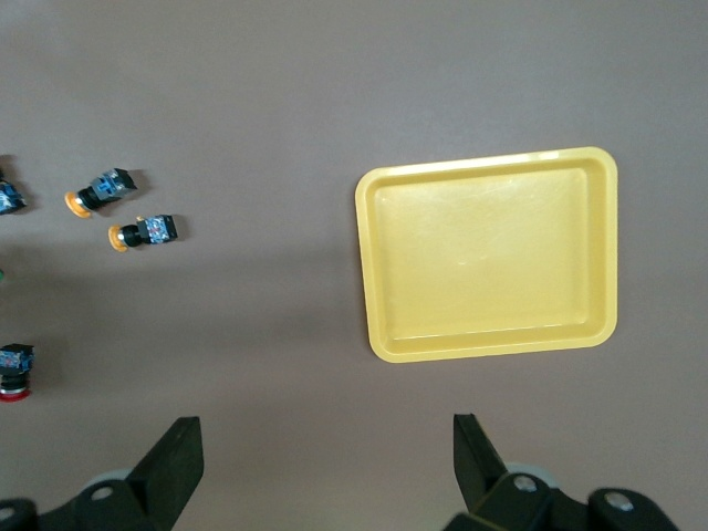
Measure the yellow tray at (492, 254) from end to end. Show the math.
Actual span ≈ 33.6 cm
Endpoints: (361, 266), (617, 244)
Span in pixels = sqrt((617 - 361)^2 + (266 - 244)^2) = 257 px
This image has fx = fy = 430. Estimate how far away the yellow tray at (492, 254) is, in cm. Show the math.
Depth = focal length * actual span / span in pixels = 430 * 33.6 / 257 = 56.2 cm
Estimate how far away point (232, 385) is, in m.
0.637
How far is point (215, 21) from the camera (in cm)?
55.1
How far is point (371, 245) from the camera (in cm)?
57.0
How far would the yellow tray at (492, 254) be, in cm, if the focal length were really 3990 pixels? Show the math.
Depth = focal length * actual span / span in pixels = 3990 * 33.6 / 257 = 521.6 cm
